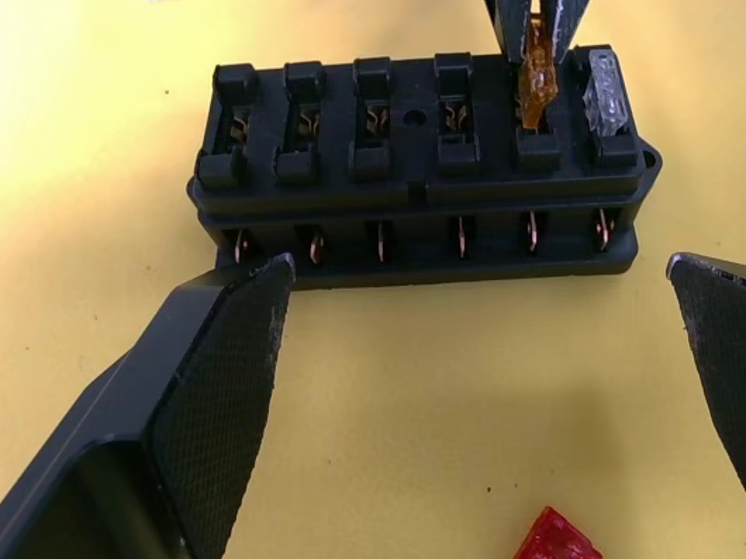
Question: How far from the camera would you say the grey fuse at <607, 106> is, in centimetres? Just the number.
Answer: 11.7

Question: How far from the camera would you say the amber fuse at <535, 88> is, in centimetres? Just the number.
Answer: 11.1

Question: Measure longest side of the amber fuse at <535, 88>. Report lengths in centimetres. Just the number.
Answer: 2.3

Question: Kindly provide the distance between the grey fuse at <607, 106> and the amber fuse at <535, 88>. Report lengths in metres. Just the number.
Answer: 0.017

